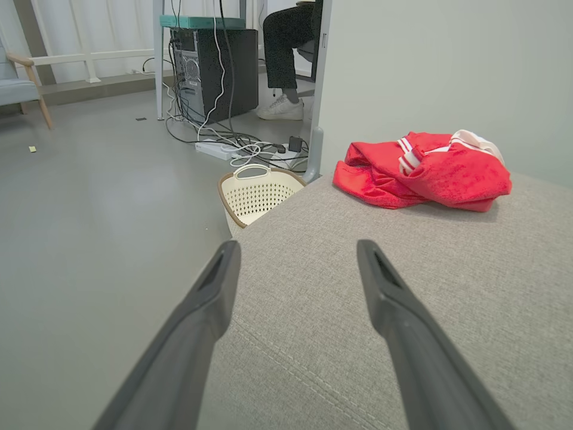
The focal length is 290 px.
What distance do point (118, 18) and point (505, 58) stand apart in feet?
7.66

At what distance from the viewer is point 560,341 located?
0.625 feet

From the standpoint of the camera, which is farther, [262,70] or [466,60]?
[262,70]

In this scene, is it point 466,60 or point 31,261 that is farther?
point 31,261

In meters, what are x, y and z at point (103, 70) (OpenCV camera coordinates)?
(-1.276, -1.009, 2.067)

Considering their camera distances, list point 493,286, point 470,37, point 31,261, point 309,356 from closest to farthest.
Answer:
point 309,356 → point 493,286 → point 470,37 → point 31,261

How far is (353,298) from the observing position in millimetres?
234

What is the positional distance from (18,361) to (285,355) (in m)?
0.68

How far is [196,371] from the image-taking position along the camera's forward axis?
67 millimetres

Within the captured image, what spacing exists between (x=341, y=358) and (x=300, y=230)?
13.7 cm

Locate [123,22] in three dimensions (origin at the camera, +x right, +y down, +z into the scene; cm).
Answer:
(-111.3, -130.8, 199.3)

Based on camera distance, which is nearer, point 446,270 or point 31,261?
point 446,270

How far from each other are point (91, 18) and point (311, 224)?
237.5cm

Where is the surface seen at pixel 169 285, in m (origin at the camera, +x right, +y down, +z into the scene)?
(-0.282, 0.171, 0.732)

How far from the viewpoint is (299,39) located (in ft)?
4.53

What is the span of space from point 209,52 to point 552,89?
4.436ft

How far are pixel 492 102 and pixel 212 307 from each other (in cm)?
78.6

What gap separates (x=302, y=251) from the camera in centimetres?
28.0

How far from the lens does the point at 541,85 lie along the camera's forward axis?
561mm

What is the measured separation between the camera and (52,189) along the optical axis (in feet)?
3.58

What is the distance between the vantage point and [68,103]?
192.7 cm

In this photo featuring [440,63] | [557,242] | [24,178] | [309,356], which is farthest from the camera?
[24,178]

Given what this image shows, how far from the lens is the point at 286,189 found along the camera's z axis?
0.92 metres
